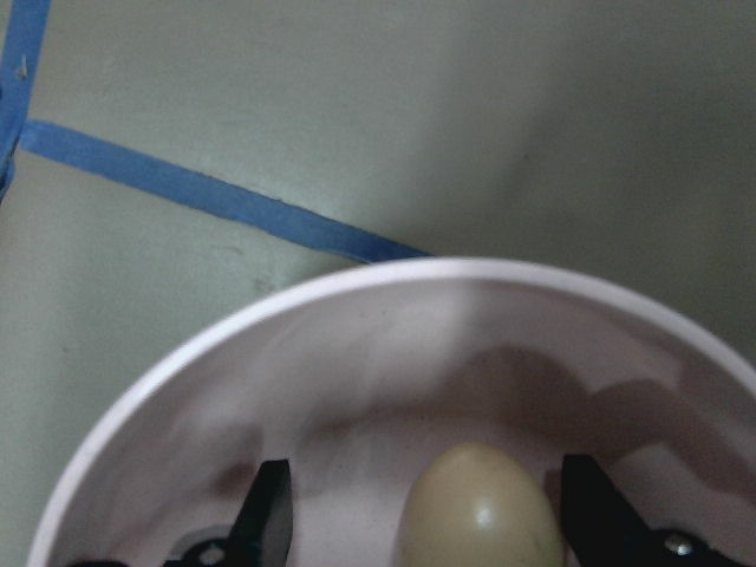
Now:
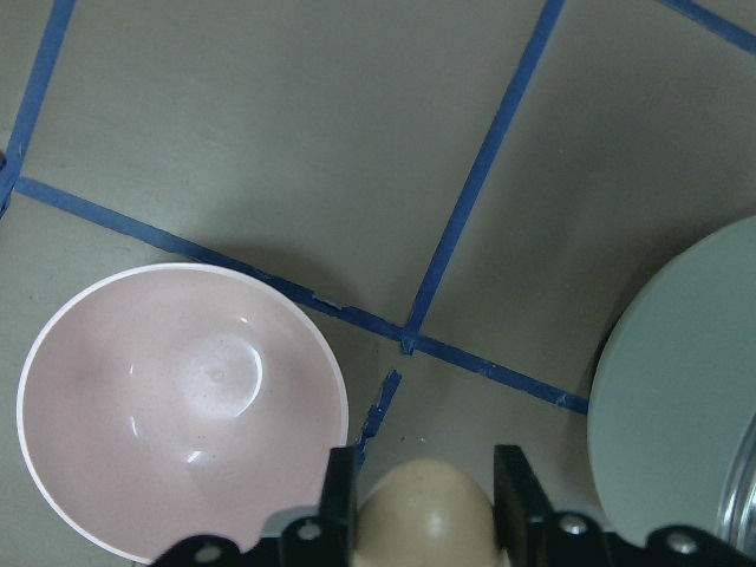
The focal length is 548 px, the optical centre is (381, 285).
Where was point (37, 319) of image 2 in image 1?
[77, 390]
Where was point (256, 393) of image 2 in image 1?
hidden
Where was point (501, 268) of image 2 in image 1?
out of view
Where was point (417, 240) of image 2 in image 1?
out of view
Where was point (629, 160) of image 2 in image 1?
out of view
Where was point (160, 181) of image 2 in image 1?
[293, 108]
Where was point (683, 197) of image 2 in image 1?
out of view
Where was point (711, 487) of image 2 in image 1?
out of view
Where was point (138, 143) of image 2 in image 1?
[248, 32]
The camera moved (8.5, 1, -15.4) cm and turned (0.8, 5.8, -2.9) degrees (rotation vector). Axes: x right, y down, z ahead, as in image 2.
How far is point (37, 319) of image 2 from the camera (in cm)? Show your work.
Same point in image 1: (77, 390)
Lens distortion: small
Corrected for the turn = (77, 390) rotated by (-0.8, -5.8, 2.9) degrees = (-7, 387)
Parallax in y = 387 - 319 = 68 px
Pixels from centre = 387 - 285 = 102 px
Depth = (focal length × move down - pixels from centre × move ahead) / parallax = (548 × 1 - 102 × (-15.4)) / 68 = (548 - (-1570.8)) / 68 = 2118.8 / 68 = 31.2 cm
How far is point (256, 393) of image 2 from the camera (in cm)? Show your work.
Same point in image 1: hidden, so can't triangulate
Depth by eye ≈ 31.3 cm
